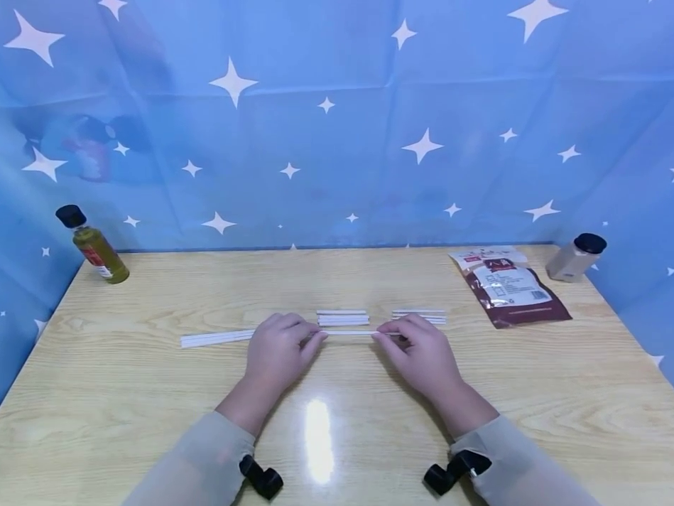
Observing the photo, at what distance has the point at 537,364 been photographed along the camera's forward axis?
0.553 m

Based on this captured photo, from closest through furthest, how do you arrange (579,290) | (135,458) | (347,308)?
(135,458) < (347,308) < (579,290)

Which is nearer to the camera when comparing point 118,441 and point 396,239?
point 118,441

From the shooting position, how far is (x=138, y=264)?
0.640 m

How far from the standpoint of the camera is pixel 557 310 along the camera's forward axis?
62.8 cm

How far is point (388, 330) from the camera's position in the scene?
521mm

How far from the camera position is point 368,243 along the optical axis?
2.289ft

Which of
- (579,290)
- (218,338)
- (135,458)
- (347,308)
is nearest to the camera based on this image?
(135,458)

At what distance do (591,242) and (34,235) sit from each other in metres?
0.955

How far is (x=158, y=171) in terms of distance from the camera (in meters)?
0.527

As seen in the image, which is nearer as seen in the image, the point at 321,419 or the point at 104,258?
the point at 321,419

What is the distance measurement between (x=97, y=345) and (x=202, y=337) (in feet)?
0.570

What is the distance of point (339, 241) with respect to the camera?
69.5 cm

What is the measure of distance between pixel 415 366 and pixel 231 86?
1.584 ft

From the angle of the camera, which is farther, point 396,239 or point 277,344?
point 396,239

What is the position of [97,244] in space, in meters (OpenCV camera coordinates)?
(-0.411, -0.017, 0.536)

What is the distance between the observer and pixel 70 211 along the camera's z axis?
1.569 ft

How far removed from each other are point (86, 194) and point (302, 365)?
0.496m

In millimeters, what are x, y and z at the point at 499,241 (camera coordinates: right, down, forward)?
(339, -26, 744)

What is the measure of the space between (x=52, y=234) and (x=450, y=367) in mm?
698

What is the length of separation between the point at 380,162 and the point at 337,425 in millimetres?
446

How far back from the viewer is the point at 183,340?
1.745 feet

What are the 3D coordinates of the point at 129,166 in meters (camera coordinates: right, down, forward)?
(-0.341, -0.158, 0.519)
